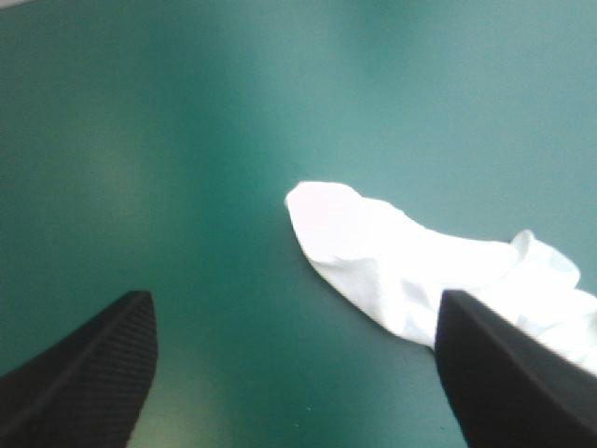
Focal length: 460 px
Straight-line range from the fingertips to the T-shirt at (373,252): 0.223 metres.
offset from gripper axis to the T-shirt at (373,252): 0.058 metres to the right; 0.082 metres down.
